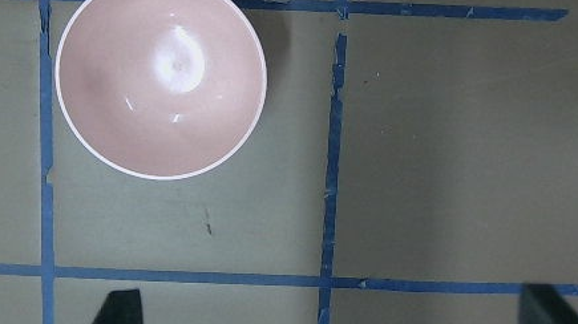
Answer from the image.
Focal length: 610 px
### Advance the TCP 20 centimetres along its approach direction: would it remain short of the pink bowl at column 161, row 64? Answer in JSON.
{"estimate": true}

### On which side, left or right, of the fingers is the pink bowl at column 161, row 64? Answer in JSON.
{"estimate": "left"}

